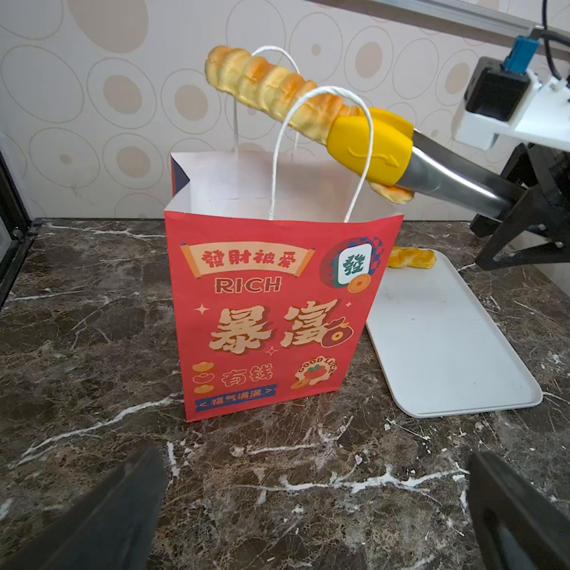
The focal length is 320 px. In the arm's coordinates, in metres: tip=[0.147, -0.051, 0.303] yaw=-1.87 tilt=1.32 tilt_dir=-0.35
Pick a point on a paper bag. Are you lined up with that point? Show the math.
Paper bag: pixel (266, 307)
Going straight down, the gripper lands: below the picture
Error right in the picture ≈ -0.024 m
Error up in the picture ≈ 0.187 m
Picture right, in the arm's axes = (cos(yaw), sin(yaw)) = (cos(-1.87), sin(-1.87)) = (-0.295, -0.956)
Picture up, in the arm's axes = (-sin(yaw), cos(yaw)) = (0.956, -0.295)
Move = error right × picture right + error up × picture up = -0.024 × (-0.295, -0.956) + 0.187 × (0.956, -0.295) = (0.186, -0.032) m
New position = tip + move = (0.147, -0.051) + (0.186, -0.032) = (0.333, -0.083) m
Distance to move = √(0.186² + (-0.032)²) = 0.189 m
Lined up (within 0.02 m)? 0.189 ≥ 0.02, so no
